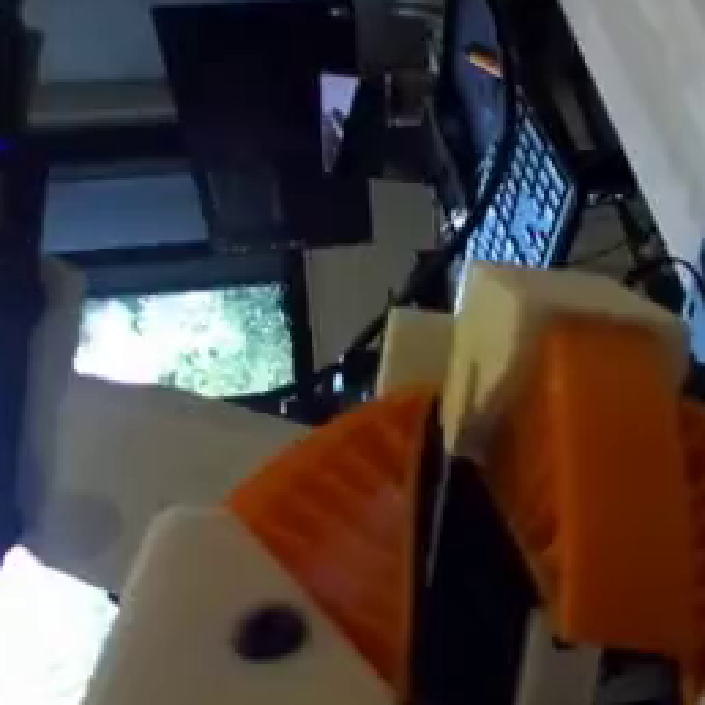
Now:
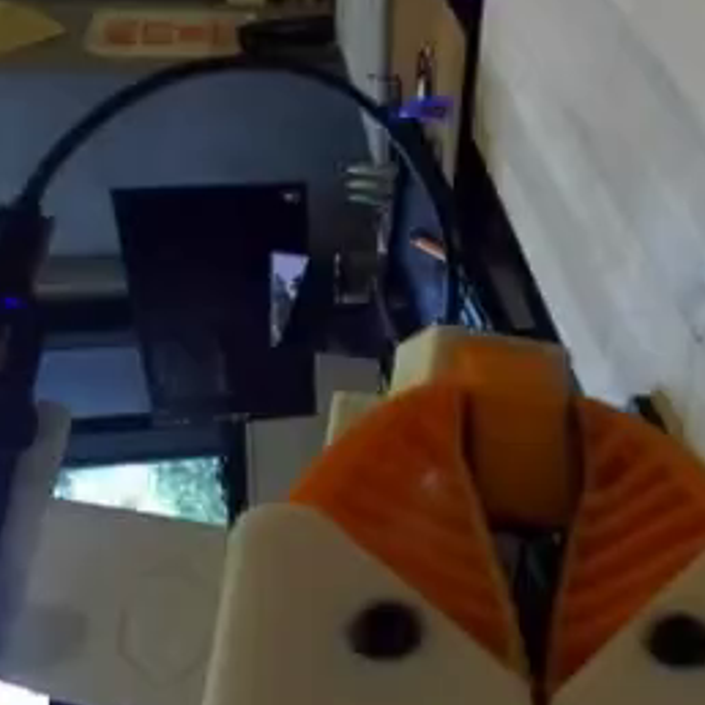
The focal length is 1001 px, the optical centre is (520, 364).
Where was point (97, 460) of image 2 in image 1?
[163, 287]
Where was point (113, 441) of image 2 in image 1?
[175, 269]
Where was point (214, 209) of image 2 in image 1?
[259, 26]
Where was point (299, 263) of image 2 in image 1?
[349, 85]
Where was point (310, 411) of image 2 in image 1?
[366, 239]
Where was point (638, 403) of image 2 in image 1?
out of view
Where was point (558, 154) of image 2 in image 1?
out of view
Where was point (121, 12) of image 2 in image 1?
out of view
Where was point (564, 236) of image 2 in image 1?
[635, 45]
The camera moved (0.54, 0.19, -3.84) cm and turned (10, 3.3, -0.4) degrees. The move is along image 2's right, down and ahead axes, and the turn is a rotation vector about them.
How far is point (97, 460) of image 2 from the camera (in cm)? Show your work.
Match in image 1: (163, 287)
Lens distortion: small
Corrected for the turn = (163, 287) rotated by (-10, -3.3, 0.4) degrees = (96, 460)
Shift in x = 96 - 97 = -1 px, too small to triangulate
Depth by eye ≈ 345.7 cm
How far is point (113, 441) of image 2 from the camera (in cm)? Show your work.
Match in image 1: (175, 269)
Lens distortion: small
Corrected for the turn = (175, 269) rotated by (-10, -3.3, 0.4) degrees = (110, 441)
Shift in x = 110 - 113 = -3 px, too small to triangulate
Depth by eye ≈ 344.4 cm
